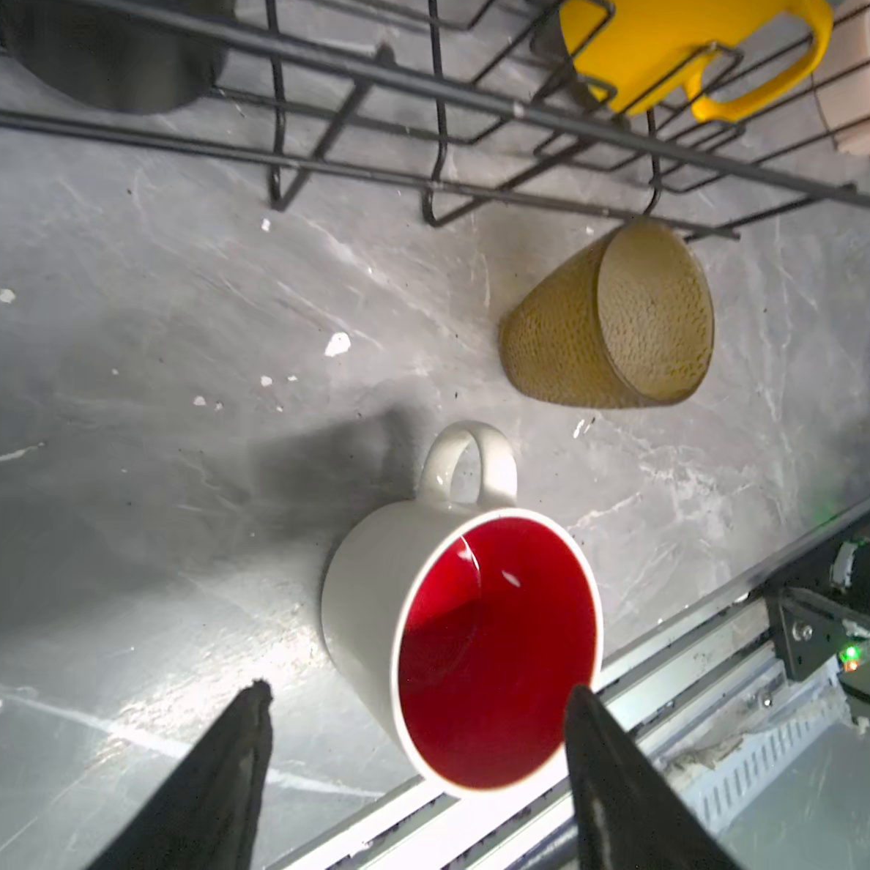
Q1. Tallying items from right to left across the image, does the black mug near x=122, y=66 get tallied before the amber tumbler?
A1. No

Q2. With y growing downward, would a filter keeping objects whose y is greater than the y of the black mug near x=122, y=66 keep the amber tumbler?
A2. Yes

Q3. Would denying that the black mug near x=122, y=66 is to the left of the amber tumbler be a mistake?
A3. Yes

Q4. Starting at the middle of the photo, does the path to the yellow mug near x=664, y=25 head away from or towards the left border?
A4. Away from

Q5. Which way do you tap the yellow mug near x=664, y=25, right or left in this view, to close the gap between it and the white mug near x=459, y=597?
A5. Left

